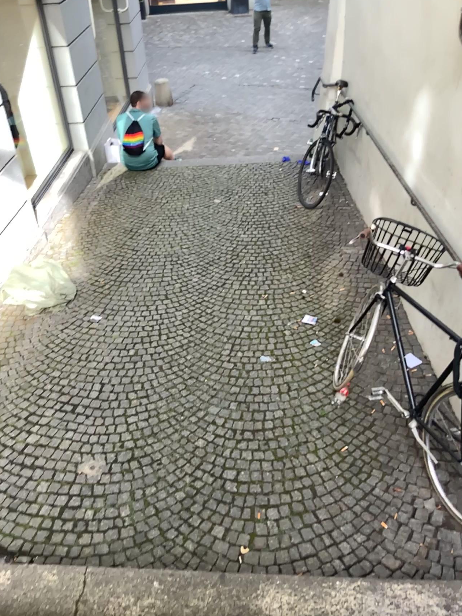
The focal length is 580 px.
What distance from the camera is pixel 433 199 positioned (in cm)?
345

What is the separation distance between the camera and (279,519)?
2.75 metres

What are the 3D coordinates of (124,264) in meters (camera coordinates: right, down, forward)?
(-0.90, -0.37, 4.88)

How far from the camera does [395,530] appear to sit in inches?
105

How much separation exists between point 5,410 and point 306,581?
2028 millimetres

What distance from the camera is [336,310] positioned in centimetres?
422

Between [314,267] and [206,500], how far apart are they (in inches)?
96.0

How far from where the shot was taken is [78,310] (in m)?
4.31

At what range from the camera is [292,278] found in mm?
4641

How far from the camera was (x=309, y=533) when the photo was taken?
2.67 m

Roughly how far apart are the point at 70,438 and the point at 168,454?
0.58 meters

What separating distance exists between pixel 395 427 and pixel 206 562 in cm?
129

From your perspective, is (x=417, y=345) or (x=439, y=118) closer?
(x=439, y=118)

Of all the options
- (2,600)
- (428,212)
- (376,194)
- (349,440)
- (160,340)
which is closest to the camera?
(2,600)

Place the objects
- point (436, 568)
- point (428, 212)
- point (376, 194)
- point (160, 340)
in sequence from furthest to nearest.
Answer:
point (376, 194), point (160, 340), point (428, 212), point (436, 568)

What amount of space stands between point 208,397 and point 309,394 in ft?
1.98

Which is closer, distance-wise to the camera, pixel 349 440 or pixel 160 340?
pixel 349 440

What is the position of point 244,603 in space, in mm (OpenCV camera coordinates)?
(50, 1130, 2210)

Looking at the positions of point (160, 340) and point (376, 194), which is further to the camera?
point (376, 194)

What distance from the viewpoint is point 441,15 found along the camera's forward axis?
10.3 feet

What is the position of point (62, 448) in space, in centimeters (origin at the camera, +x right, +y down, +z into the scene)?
(-93, 78, 317)

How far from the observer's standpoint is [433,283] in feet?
11.5

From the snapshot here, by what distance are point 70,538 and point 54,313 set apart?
1.97 meters
